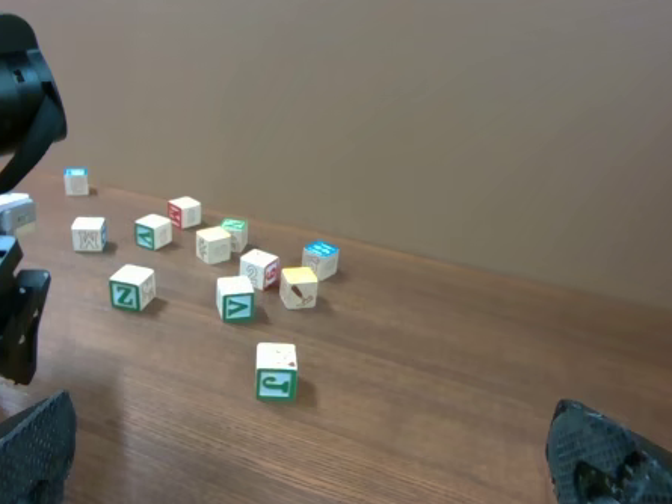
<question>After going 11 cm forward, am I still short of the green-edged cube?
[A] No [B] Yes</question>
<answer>B</answer>
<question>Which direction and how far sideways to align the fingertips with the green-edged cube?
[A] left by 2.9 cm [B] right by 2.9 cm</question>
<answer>A</answer>
